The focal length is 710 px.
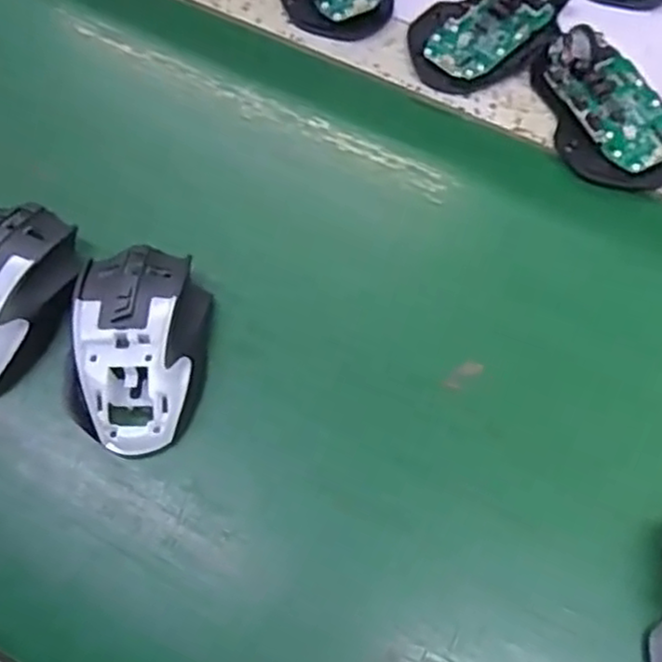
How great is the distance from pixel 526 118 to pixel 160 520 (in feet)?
1.08

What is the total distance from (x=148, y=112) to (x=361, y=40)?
238 mm

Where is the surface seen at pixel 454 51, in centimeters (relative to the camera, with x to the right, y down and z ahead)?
(7.8, -17.7, 48.2)

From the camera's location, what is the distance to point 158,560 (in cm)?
34.9

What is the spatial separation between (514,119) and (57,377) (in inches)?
12.55

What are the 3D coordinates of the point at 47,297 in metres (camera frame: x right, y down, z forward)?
(-0.156, -0.018, 0.390)

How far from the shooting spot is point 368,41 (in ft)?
1.63

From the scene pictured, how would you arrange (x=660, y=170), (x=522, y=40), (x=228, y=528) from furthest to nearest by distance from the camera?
(x=522, y=40) → (x=660, y=170) → (x=228, y=528)

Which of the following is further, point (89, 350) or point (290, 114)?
point (290, 114)

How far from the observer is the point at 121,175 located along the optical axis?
673mm

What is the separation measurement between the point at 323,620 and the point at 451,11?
410 mm

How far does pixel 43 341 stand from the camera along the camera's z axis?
0.39 metres

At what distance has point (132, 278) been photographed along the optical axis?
1.255ft

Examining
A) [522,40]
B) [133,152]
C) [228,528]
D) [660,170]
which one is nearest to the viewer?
[228,528]

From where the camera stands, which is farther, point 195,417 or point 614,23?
point 614,23

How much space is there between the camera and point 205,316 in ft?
1.28

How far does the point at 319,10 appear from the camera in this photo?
1.639ft

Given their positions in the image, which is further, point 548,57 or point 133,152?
point 133,152

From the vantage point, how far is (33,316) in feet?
1.25

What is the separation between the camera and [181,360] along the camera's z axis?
0.37m

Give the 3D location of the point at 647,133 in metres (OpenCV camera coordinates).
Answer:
(0.188, -0.116, 0.450)

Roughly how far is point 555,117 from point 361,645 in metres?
0.36
